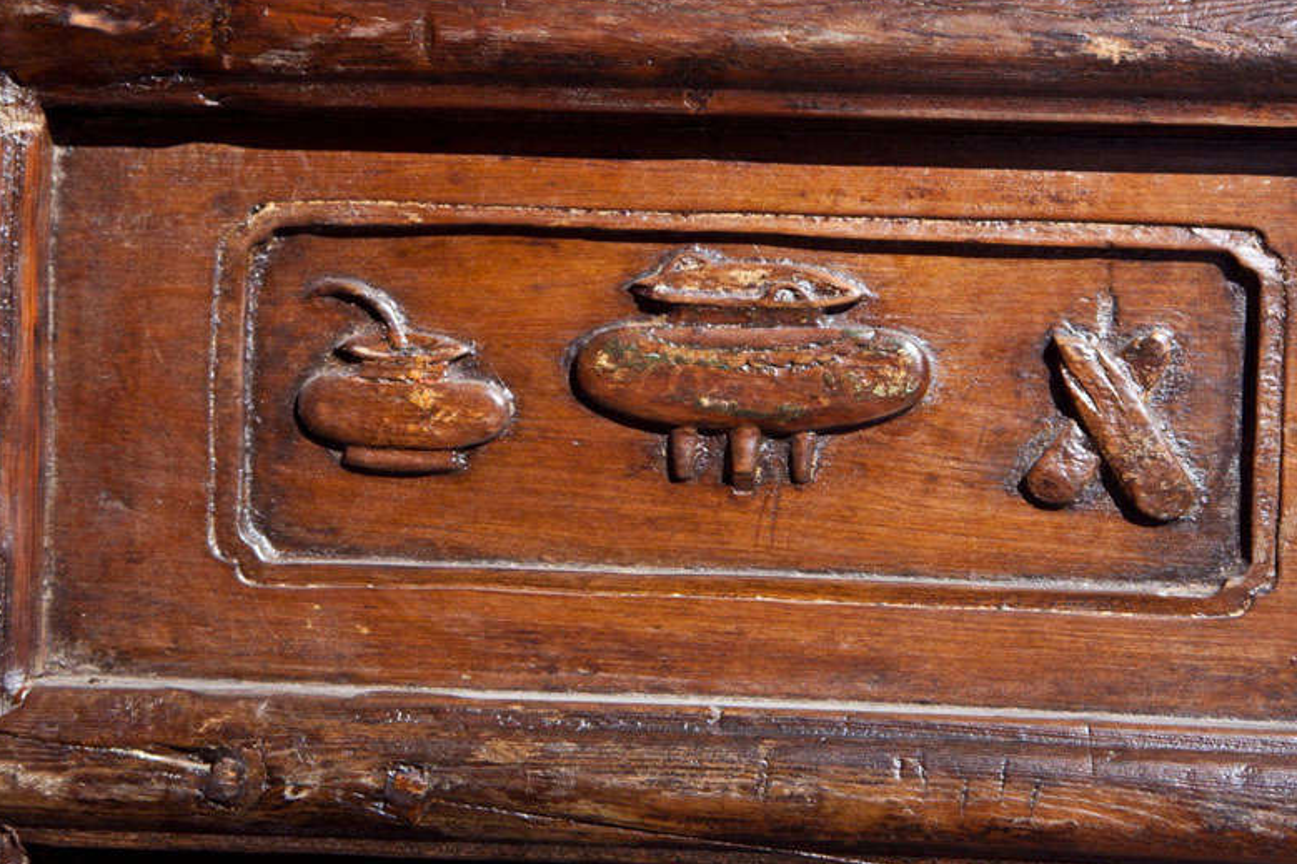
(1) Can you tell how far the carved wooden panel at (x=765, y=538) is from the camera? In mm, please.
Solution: 531 mm
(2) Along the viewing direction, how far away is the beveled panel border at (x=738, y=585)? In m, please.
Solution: 0.529 m
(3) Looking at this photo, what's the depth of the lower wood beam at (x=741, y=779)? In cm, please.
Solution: 51.4 cm
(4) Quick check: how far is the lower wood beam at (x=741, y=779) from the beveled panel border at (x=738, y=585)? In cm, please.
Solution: 5.2 cm
